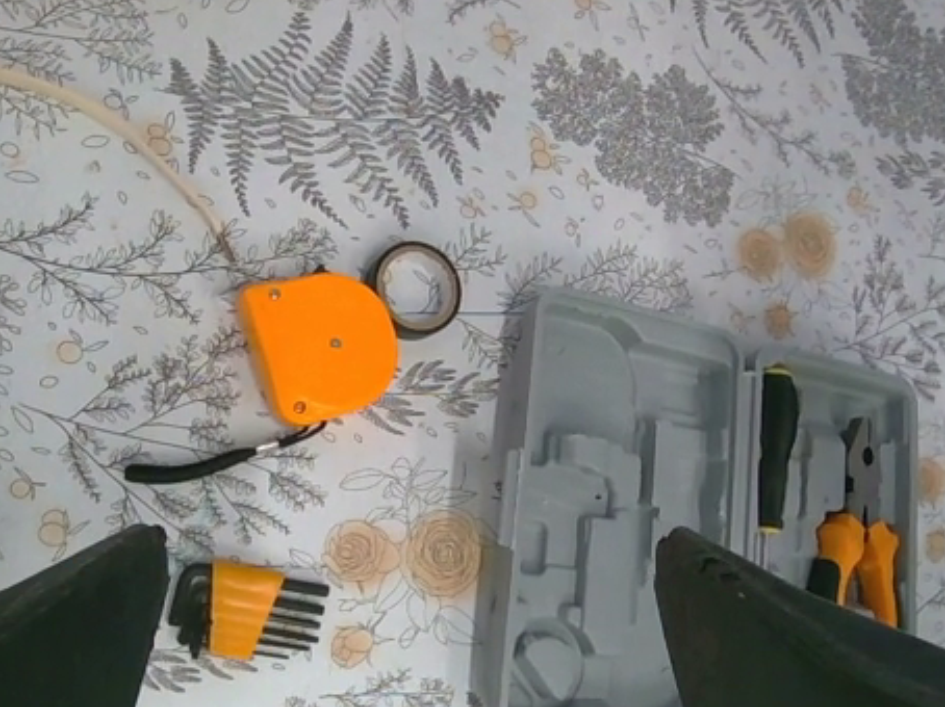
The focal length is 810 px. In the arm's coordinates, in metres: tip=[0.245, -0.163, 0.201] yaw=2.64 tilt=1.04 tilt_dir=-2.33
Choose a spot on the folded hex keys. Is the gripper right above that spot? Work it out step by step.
Folded hex keys: pixel (252, 612)
Going straight down, the gripper lands at: (226, 540)
Gap right in the picture ≈ 0.010 m
Gap up in the picture ≈ -0.028 m
Picture right, in the arm's axes = (cos(yaw), sin(yaw)) = (cos(2.64), sin(2.64)) = (-0.877, 0.481)
Picture up, in the arm's axes = (-sin(yaw), cos(yaw)) = (-0.481, -0.877)
Move = gap right × picture right + gap up × picture up = 0.010 × (-0.877, 0.481) + (-0.028) × (-0.481, -0.877) = (0.005, 0.029) m
New position = tip + move = (0.245, -0.163) + (0.005, 0.029) = (0.250, -0.134) m
Length of the move = √(0.005² + 0.029²) = 0.029 m
Lined up (within 0.02 m)? 0.029 ≥ 0.02, so no
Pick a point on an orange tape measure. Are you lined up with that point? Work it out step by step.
Orange tape measure: pixel (319, 346)
Going straight down, the gripper lands at: (226, 540)
Gap right in the picture ≈ 0.032 m
Gap up in the picture ≈ 0.078 m
Picture right, in the arm's axes = (cos(yaw), sin(yaw)) = (cos(2.64), sin(2.64)) = (-0.877, 0.481)
Picture up, in the arm's axes = (-sin(yaw), cos(yaw)) = (-0.481, -0.877)
Move = gap right × picture right + gap up × picture up = 0.032 × (-0.877, 0.481) + 0.078 × (-0.481, -0.877) = (-0.066, -0.053) m
New position = tip + move = (0.245, -0.163) + (-0.066, -0.053) = (0.179, -0.216) m
Length of the move = √((-0.066)² + (-0.053)²) = 0.085 m
Lined up (within 0.02 m)? 0.085 ≥ 0.02, so no
